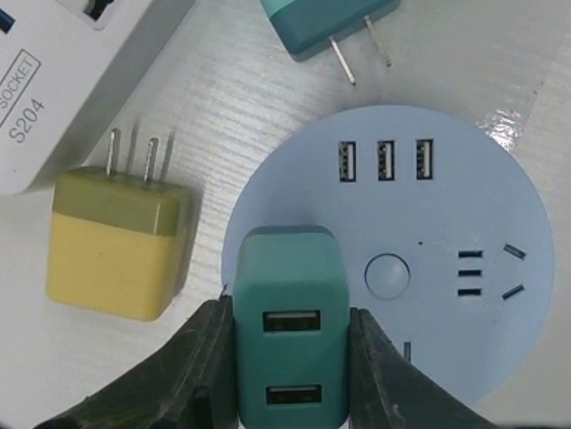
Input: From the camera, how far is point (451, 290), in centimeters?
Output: Roughly 18.3 centimeters.
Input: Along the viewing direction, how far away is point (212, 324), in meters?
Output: Roughly 0.120 meters.
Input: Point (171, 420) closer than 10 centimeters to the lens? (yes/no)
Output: Yes.
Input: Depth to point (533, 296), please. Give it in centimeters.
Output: Roughly 18.2 centimeters.
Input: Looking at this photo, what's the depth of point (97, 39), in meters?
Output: Roughly 0.178 meters.
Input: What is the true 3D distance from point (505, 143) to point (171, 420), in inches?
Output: Roughly 6.6 inches.
